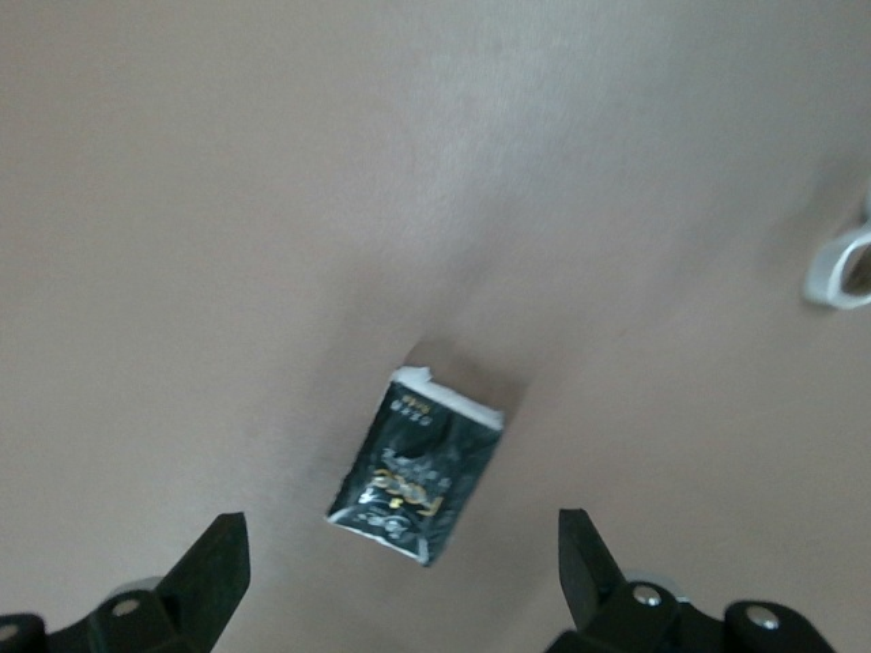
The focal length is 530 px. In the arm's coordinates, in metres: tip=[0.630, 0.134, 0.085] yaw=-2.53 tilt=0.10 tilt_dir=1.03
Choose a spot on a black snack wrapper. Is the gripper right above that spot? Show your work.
Black snack wrapper: at (425, 455)
Going straight down, the gripper lands at: (424, 449)
Offset right in the picture ≈ 0.000 m
Offset up in the picture ≈ -0.001 m
Picture right, in the arm's axes = (cos(yaw), sin(yaw)) = (cos(-2.53), sin(-2.53)) = (-0.819, -0.574)
Picture up, in the arm's axes = (-sin(yaw), cos(yaw)) = (0.574, -0.819)
Move = offset right × picture right + offset up × picture up = 0.000 × (-0.819, -0.574) + (-0.001) × (0.574, -0.819) = (-0.001, 0.001) m
Goal = tip + move = (0.630, 0.134) + (-0.001, 0.001) = (0.629, 0.135) m
Length of the move = √((-0.001)² + 0.001²) = 0.001 m
Lined up (within 0.02 m)? 0.001 < 0.02, so yes
